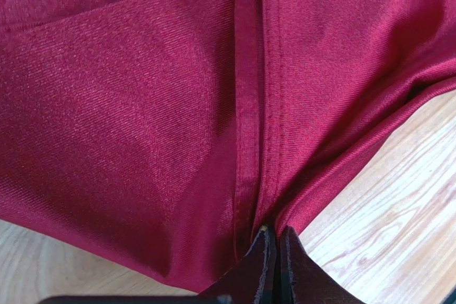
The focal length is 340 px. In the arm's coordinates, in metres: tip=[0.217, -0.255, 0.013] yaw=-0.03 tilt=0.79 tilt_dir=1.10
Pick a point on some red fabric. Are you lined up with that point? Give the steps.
Red fabric: pixel (159, 124)
Where the gripper would land, going straight down: (271, 231)
Error right in the picture ≈ -0.046 m
Error up in the picture ≈ 0.047 m
Picture right, in the arm's axes = (cos(yaw), sin(yaw)) = (cos(-0.03), sin(-0.03)) = (1.000, -0.030)
Picture up, in the arm's axes = (-sin(yaw), cos(yaw)) = (0.030, 1.000)
Move = error right × picture right + error up × picture up = -0.046 × (1.000, -0.030) + 0.047 × (0.030, 1.000) = (-0.045, 0.048) m
New position = tip + move = (0.217, -0.255) + (-0.045, 0.048) = (0.172, -0.207) m
Length of the move = √((-0.045)² + 0.048²) = 0.066 m
Lined up (within 0.02 m)? 0.066 ≥ 0.02, so no
